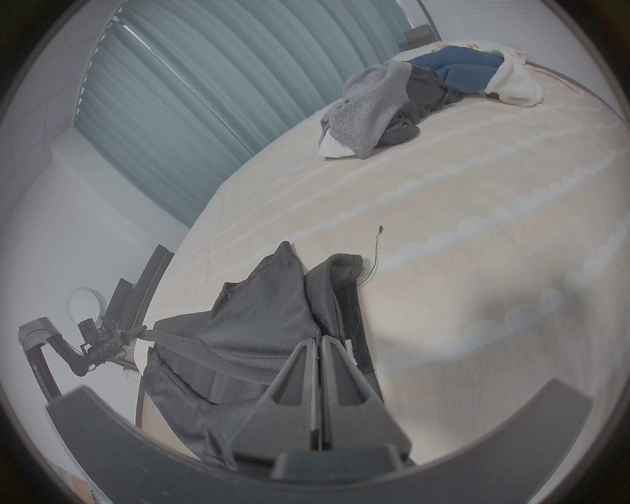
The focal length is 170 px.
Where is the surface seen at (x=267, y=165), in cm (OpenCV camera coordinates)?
(-18.6, -33.8, 61.6)

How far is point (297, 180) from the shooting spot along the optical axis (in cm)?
34.0

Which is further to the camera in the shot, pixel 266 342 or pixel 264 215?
pixel 264 215

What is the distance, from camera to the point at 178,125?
3.725ft

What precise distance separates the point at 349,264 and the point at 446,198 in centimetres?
11.6

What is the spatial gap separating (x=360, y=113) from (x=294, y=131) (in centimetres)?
78.5

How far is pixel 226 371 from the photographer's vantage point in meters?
0.149

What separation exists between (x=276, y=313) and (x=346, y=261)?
0.082 m

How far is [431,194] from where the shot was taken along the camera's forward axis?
0.146 m

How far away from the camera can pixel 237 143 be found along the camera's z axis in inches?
53.68

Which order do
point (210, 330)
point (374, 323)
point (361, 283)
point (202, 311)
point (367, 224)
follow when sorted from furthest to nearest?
point (202, 311) → point (210, 330) → point (367, 224) → point (361, 283) → point (374, 323)

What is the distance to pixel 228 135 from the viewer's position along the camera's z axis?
4.243 ft

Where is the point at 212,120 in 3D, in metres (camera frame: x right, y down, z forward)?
(-0.928, -1.193, 1.163)

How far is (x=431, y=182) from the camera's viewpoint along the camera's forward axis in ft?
0.503

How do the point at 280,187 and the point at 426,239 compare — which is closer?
the point at 426,239

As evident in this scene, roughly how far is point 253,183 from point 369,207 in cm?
50.6

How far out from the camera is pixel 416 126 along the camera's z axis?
0.207 meters

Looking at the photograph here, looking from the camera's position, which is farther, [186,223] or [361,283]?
[186,223]

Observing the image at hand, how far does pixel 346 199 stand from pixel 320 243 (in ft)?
0.234

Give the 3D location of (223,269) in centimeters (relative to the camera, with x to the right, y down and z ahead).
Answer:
(-17.9, 3.6, 31.2)

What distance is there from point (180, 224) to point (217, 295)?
108.36 inches

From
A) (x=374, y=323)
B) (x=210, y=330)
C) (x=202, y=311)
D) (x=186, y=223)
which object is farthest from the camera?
(x=186, y=223)

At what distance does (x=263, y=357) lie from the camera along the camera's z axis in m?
0.135
